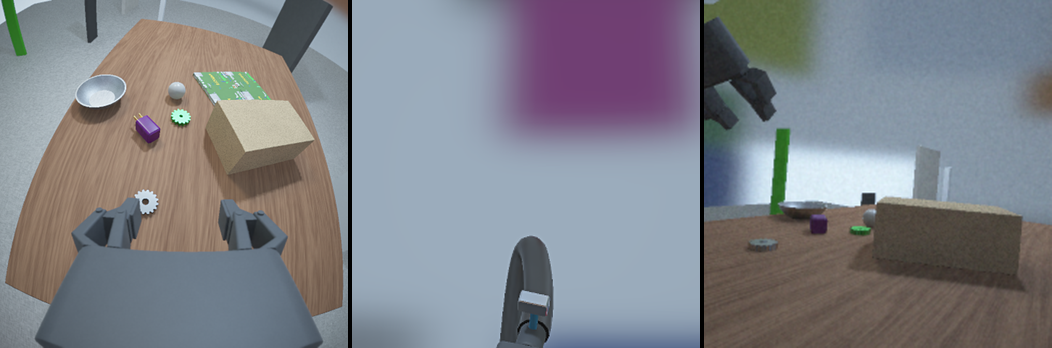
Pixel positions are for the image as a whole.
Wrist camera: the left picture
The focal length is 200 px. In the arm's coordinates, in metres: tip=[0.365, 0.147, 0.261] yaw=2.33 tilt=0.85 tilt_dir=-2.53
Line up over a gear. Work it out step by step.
Gear: pixel (150, 199)
Going straight down, the gripper lands at: (161, 241)
Error right in the picture ≈ -0.022 m
Error up in the picture ≈ 0.068 m
Picture right, in the arm's axes = (cos(yaw), sin(yaw)) = (cos(2.33), sin(2.33)) = (-0.688, 0.725)
Picture up, in the arm's axes = (-sin(yaw), cos(yaw)) = (-0.725, -0.688)
Move = error right * picture right + error up * picture up = -0.022 * (-0.688, 0.725) + 0.068 * (-0.725, -0.688) = (-0.034, -0.063) m
Target = tip + move = (0.365, 0.147) + (-0.034, -0.063) = (0.331, 0.084) m
Length of the move = sqrt((-0.034)^2 + (-0.063)^2) = 0.072 m
Lined up to begin with (within 0.02 m)? 0.072 >= 0.02, so no
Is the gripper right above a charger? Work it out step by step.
Charger: pixel (147, 128)
Going straight down, the gripper lands at: (161, 241)
Error right in the picture ≈ -0.041 m
Error up in the picture ≈ 0.201 m
Picture right, in the arm's axes = (cos(yaw), sin(yaw)) = (cos(2.33), sin(2.33)) = (-0.688, 0.725)
Picture up, in the arm's axes = (-sin(yaw), cos(yaw)) = (-0.725, -0.688)
Move = error right * picture right + error up * picture up = -0.041 * (-0.688, 0.725) + 0.201 * (-0.725, -0.688) = (-0.118, -0.168) m
Target = tip + move = (0.365, 0.147) + (-0.118, -0.168) = (0.247, -0.021) m
Length of the move = sqrt((-0.118)^2 + (-0.168)^2) = 0.205 m
Lined up (within 0.02 m)? 0.205 >= 0.02, so no
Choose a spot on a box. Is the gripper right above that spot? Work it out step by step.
Box: pixel (255, 133)
Going straight down, the gripper lands at: (161, 241)
Error right in the picture ≈ 0.155 m
Error up in the picture ≈ 0.179 m
Picture right, in the arm's axes = (cos(yaw), sin(yaw)) = (cos(2.33), sin(2.33)) = (-0.688, 0.725)
Picture up, in the arm's axes = (-sin(yaw), cos(yaw)) = (-0.725, -0.688)
Move = error right * picture right + error up * picture up = 0.155 * (-0.688, 0.725) + 0.179 * (-0.725, -0.688) = (-0.236, -0.011) m
Target = tip + move = (0.365, 0.147) + (-0.236, -0.011) = (0.129, 0.136) m
Length of the move = sqrt((-0.236)^2 + (-0.011)^2) = 0.236 m
Lined up (within 0.02 m)? 0.236 >= 0.02, so no
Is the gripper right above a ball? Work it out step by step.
Ball: pixel (176, 90)
Going straight down, the gripper lands at: (161, 241)
Error right in the picture ≈ 0.011 m
Error up in the picture ≈ 0.326 m
Picture right, in the arm's axes = (cos(yaw), sin(yaw)) = (cos(2.33), sin(2.33)) = (-0.688, 0.725)
Picture up, in the arm's axes = (-sin(yaw), cos(yaw)) = (-0.725, -0.688)
Move = error right * picture right + error up * picture up = 0.011 * (-0.688, 0.725) + 0.326 * (-0.725, -0.688) = (-0.244, -0.216) m
Target = tip + move = (0.365, 0.147) + (-0.244, -0.216) = (0.121, -0.069) m
Length of the move = sqrt((-0.244)^2 + (-0.216)^2) = 0.326 m
Lined up (within 0.02 m)? 0.326 >= 0.02, so no
